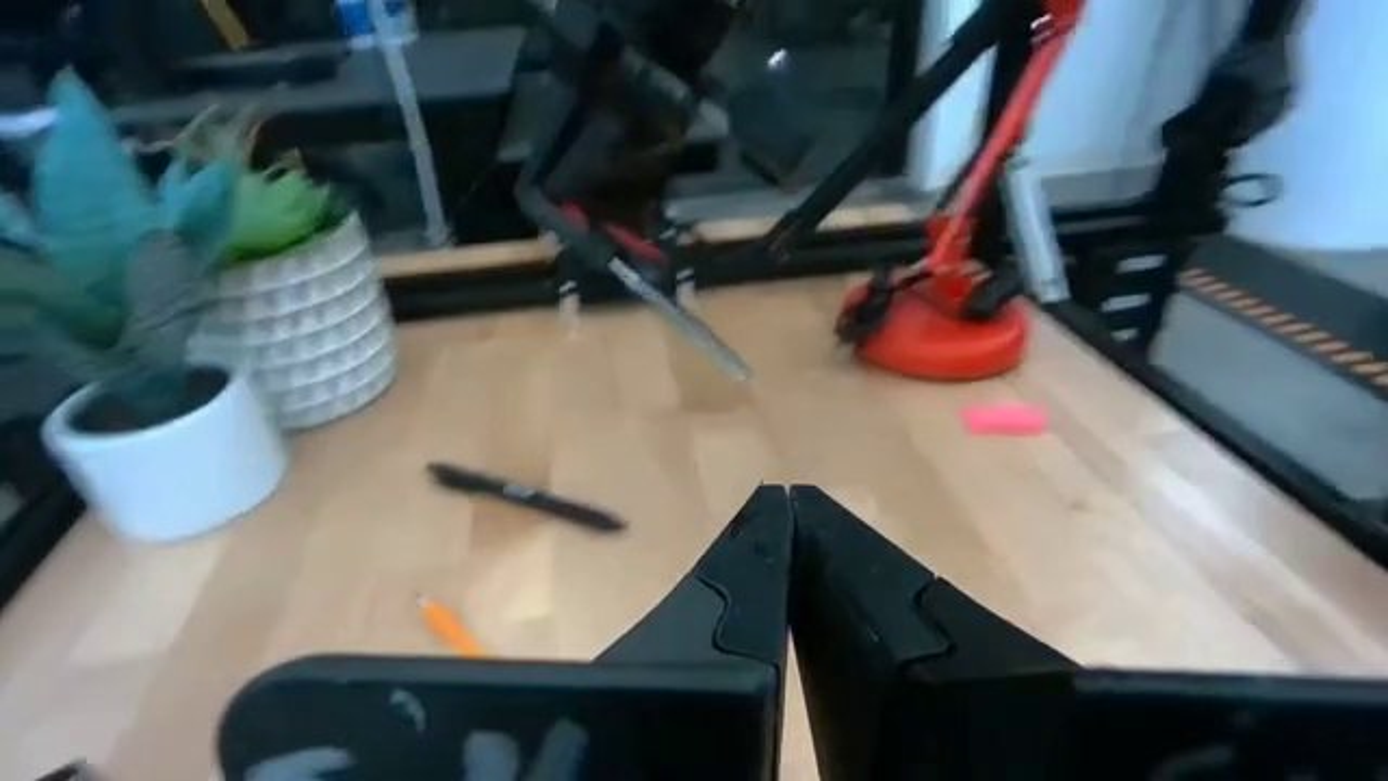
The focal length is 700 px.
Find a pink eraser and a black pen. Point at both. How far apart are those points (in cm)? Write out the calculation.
Pink eraser: at (990, 419), depth: about 48.1 cm
Black pen: at (456, 478), depth: about 44.0 cm
Difference in the image plane: about 35.4 cm
Depth difference = 48.1 - 44.0 = 4.1 cm
Distance = sqrt(difference in the image plane^2 + depth difference^2) = sqrt(35.4^2 + 4.1^2) = 35.6 cm
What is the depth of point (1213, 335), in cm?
238.8
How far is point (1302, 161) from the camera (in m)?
2.744
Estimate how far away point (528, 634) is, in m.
0.347
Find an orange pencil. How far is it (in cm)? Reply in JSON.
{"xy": [445, 628], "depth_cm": 34.8}
